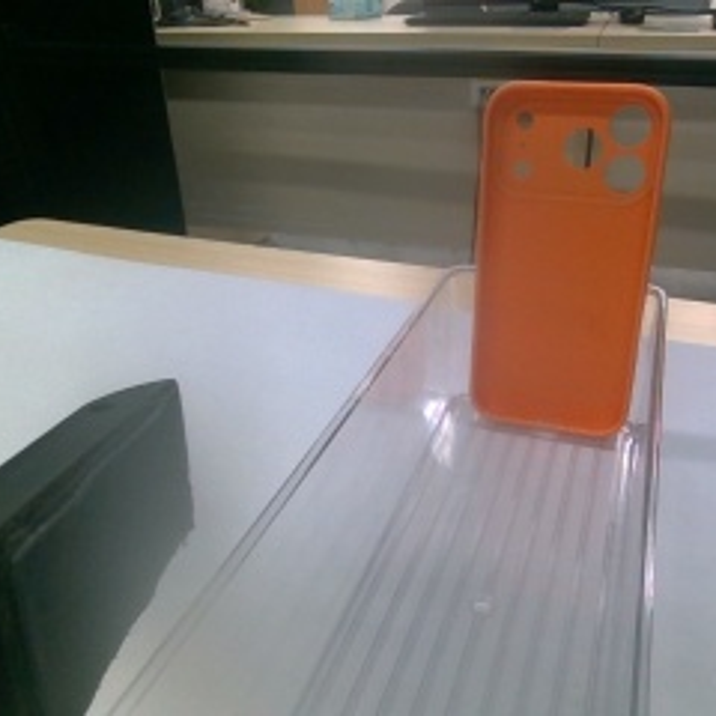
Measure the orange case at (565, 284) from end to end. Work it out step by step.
Real size ~ 15.5 cm
Endpoints: (557, 435), (578, 83)
Size in pixels = sqrt((578 - 557)**2 + (435 - 83)**2) = 353 px
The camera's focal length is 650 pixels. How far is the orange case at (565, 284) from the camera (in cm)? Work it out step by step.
Distance from the camera = focal length * real size / size in pixels = 650 * 15.5 / 353 = 28.5 cm
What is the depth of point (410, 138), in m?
1.494
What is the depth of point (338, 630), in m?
0.222
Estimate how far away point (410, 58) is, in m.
1.041
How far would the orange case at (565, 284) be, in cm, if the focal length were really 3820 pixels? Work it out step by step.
Distance from the camera = focal length * real size / size in pixels = 3820 * 15.5 / 353 = 167.7 cm
